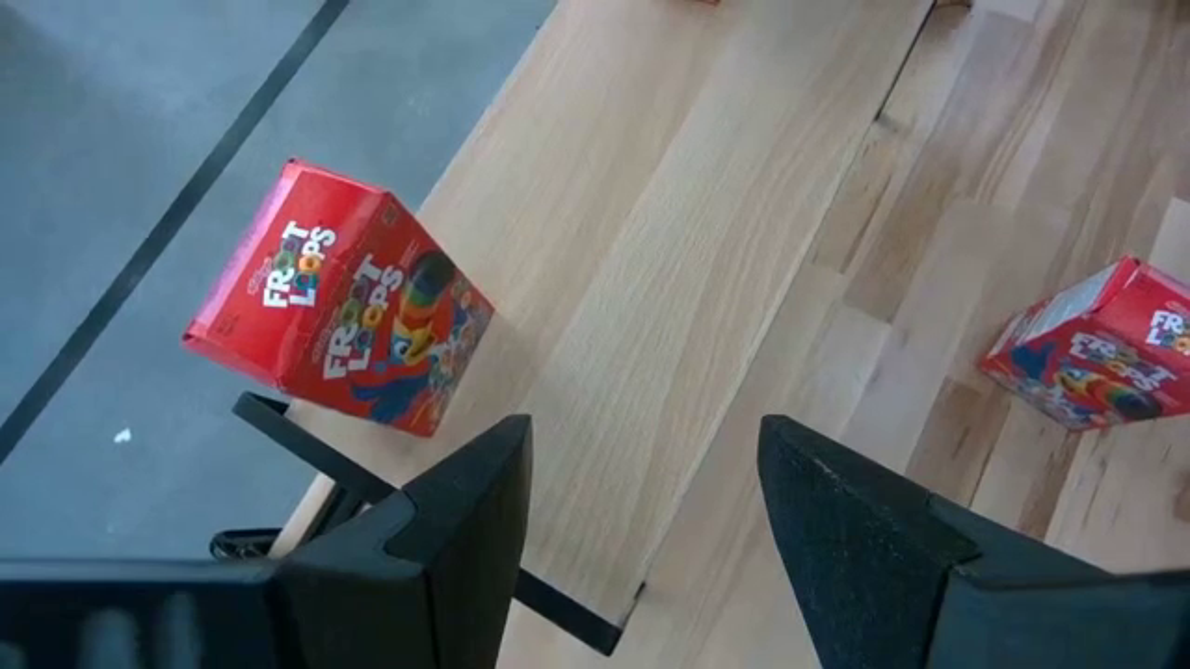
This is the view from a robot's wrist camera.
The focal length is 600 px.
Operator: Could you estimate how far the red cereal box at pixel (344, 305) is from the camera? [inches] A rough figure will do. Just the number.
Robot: 8
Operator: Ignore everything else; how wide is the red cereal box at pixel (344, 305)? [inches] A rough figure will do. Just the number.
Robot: 3
